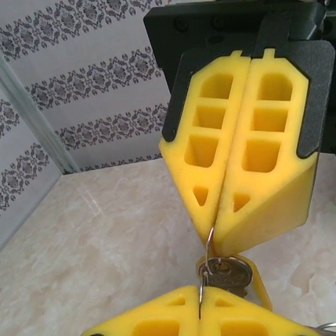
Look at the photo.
Input: teleop check: sideways distance from claw to the key near 225,274? Roughly is fine. Answer in a sentence.
Output: It's 1 cm to the right.
